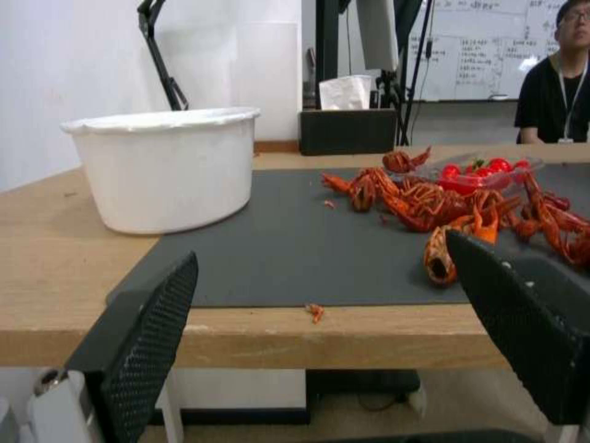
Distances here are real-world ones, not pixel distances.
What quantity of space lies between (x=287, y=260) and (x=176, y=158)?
0.140 meters

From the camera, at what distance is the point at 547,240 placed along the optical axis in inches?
10.29

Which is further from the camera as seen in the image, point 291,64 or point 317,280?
point 291,64

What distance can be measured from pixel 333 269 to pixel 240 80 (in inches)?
23.47

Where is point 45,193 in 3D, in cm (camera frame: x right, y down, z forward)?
(-42.8, -4.4, 50.2)

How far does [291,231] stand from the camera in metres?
0.321

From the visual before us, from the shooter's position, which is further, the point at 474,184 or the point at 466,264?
the point at 474,184

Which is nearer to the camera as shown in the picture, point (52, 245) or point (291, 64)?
point (52, 245)

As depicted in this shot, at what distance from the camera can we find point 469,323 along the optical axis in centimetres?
18.7

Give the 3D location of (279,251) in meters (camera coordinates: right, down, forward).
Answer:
(-0.016, 0.018, 0.283)

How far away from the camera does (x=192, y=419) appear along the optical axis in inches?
43.38

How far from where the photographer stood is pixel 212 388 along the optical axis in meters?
1.087

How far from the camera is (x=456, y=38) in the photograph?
2.347 m

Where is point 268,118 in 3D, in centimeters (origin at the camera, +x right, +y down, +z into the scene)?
(-7.0, -20.8, 76.3)

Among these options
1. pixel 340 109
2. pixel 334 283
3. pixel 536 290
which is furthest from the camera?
pixel 340 109

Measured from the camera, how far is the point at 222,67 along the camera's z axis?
2.512ft

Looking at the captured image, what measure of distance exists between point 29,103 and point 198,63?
18.75 inches

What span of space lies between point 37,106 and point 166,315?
99.9cm

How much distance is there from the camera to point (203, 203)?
33.6 centimetres

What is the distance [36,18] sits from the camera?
74.2 cm

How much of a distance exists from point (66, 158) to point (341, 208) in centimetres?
85.3

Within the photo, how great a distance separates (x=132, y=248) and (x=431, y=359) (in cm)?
28.8

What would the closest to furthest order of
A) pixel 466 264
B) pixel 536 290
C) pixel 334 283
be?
pixel 536 290
pixel 466 264
pixel 334 283
